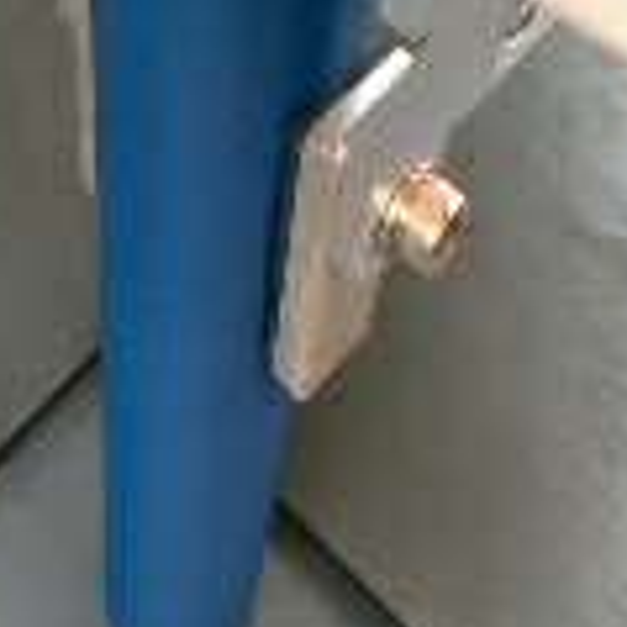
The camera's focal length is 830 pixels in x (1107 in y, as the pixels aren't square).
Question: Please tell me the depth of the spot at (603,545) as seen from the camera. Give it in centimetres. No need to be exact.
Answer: I'd say 20 cm.

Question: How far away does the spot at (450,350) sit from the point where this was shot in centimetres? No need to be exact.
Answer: Looks like 22 cm.

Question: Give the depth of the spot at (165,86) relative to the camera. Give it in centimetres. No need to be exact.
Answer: That's 12 cm.

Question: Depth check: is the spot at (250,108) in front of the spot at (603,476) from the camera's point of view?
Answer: yes

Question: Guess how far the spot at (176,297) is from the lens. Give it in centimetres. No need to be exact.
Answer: Looks like 14 cm.

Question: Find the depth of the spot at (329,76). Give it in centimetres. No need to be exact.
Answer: 13 cm, roughly.

